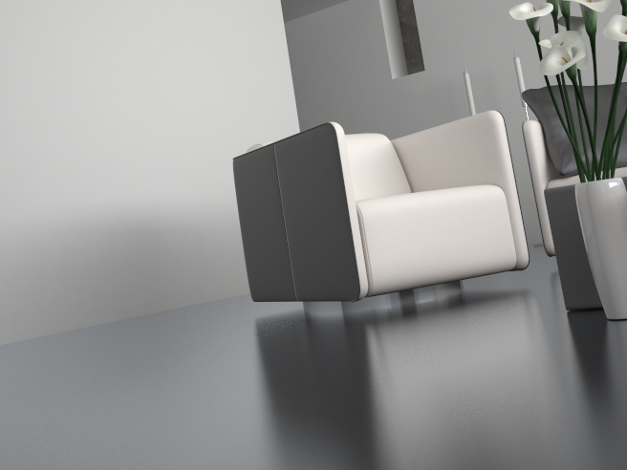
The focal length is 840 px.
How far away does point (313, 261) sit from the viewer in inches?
121

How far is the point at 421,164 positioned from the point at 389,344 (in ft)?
5.39

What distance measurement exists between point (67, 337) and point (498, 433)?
2898 millimetres

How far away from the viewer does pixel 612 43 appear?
19.4 ft

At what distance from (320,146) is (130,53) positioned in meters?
2.13

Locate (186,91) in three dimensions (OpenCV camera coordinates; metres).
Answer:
(-0.76, -0.86, 4.97)

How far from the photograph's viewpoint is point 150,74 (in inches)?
187

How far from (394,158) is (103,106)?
1.70 meters

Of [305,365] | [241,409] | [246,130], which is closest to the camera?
[241,409]

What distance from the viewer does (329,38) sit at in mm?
7305

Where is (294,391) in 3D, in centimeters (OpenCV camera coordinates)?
(-4, 29, 162)

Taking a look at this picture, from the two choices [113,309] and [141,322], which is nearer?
[141,322]

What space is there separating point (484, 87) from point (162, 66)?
2776mm

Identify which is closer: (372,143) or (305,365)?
(305,365)

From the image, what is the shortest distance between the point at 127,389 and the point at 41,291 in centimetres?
226

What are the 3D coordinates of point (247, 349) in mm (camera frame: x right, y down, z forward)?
(-185, 311, 2373)

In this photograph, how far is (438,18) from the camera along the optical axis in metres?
6.67

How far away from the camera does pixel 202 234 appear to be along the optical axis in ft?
16.2

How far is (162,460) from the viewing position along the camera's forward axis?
3.97 feet

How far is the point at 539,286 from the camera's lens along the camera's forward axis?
3.03 metres

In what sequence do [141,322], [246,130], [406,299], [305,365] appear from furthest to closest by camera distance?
[246,130] → [141,322] → [406,299] → [305,365]

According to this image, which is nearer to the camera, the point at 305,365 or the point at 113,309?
the point at 305,365

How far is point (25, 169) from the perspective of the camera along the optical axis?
13.1ft
